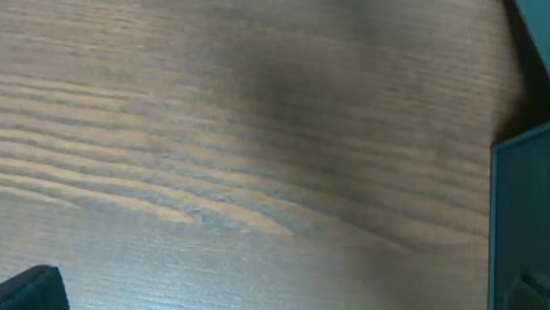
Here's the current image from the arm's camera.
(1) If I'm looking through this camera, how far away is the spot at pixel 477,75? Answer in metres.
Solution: 0.34 metres
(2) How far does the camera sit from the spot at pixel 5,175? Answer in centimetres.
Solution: 31 centimetres
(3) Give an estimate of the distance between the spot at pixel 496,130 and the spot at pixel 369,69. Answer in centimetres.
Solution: 10 centimetres
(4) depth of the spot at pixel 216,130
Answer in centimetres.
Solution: 32 centimetres
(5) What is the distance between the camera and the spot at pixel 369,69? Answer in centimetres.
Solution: 34 centimetres
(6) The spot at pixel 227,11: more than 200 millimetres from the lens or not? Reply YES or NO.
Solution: YES
